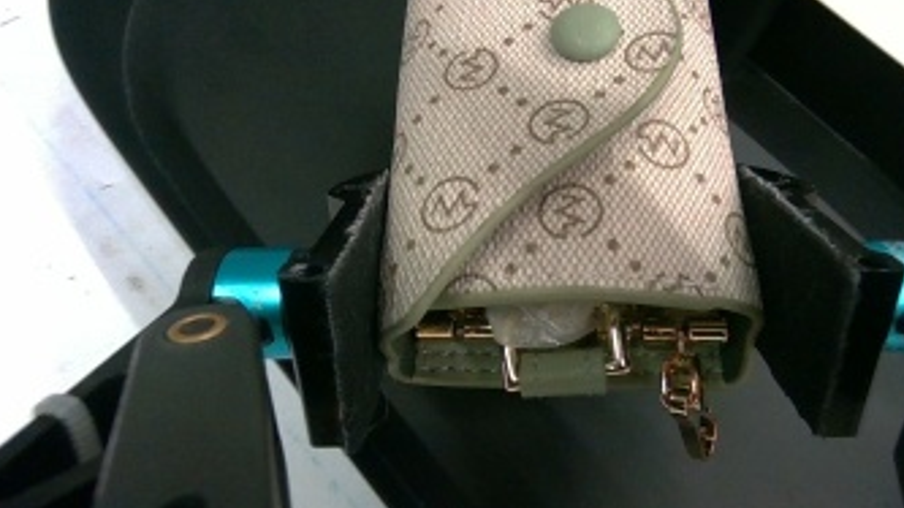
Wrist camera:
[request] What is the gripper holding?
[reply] A beige patterned pouch with green trim
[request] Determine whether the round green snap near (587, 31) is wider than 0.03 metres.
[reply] No
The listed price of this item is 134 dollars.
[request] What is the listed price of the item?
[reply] 134 dollars
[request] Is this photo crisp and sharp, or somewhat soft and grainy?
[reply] Somewhat soft and grainy
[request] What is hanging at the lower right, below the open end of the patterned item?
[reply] It is a small gold-coloured metal clasp.
